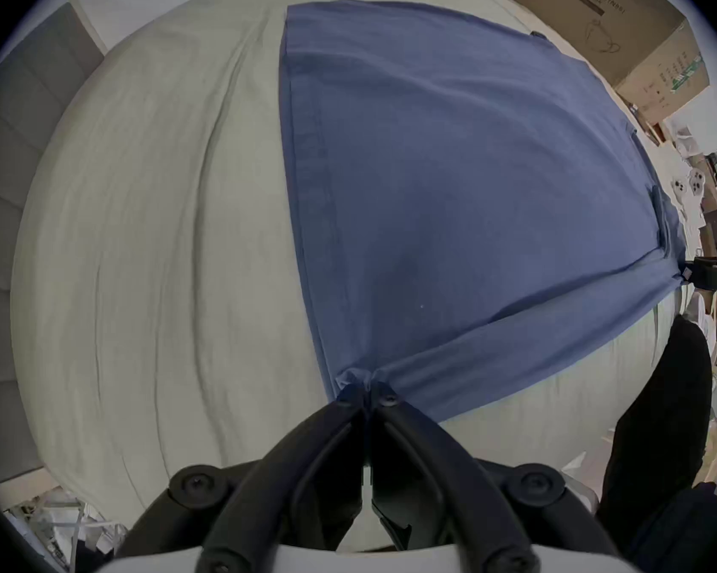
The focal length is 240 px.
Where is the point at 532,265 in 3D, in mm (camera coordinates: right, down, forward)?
(112, -13, 130)

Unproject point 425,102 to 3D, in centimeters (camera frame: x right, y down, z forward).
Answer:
(4.9, -13.9, 14.3)

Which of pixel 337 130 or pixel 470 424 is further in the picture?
pixel 337 130

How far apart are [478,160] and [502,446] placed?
191mm

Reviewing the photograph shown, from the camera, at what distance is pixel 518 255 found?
5.15 inches

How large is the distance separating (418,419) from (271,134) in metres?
0.17

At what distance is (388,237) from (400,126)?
8.3cm

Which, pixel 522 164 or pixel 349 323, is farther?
pixel 522 164

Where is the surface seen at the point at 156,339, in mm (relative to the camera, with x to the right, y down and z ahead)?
(-120, 32, 109)

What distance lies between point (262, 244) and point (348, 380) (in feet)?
0.27

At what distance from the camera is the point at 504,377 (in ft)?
0.39

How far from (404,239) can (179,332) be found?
13.7 centimetres

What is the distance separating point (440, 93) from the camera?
0.14 metres

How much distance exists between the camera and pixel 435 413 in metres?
0.12

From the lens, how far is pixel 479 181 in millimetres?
136

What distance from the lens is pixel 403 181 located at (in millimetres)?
132

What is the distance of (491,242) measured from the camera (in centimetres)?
13.1

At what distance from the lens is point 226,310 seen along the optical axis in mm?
115

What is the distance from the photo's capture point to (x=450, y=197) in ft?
0.44

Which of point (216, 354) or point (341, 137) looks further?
point (341, 137)

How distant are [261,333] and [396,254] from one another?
0.08 metres
